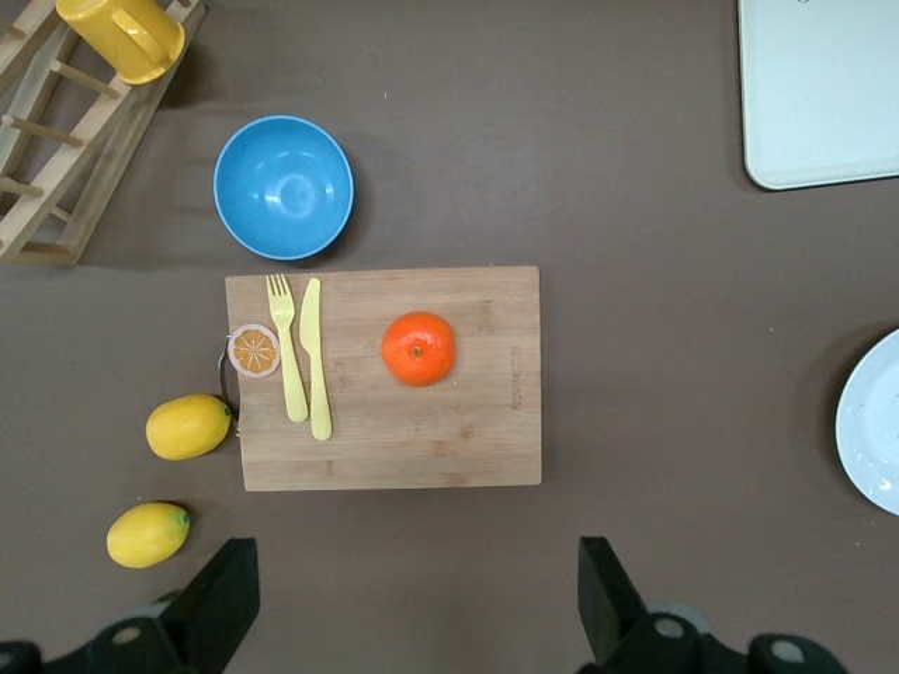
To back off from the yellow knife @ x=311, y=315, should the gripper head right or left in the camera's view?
Right.
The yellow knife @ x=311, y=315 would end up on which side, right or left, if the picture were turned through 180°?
Right.
